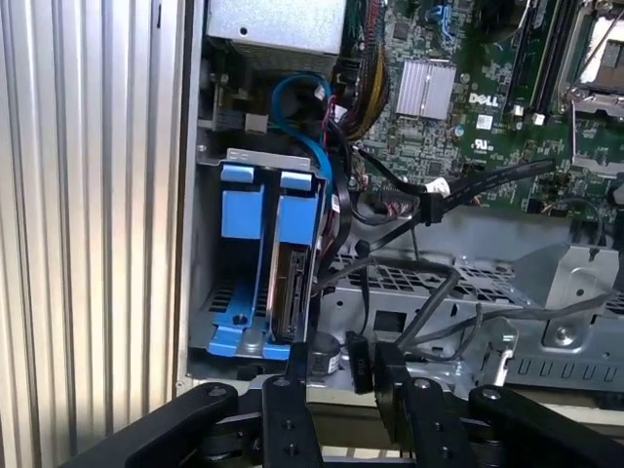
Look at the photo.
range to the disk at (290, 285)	229mm
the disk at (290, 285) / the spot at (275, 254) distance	20mm
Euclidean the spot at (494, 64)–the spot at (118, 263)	386mm
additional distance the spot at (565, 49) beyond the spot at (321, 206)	93mm
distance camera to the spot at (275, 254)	226mm
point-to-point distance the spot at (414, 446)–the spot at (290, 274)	151mm
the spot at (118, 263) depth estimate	374mm
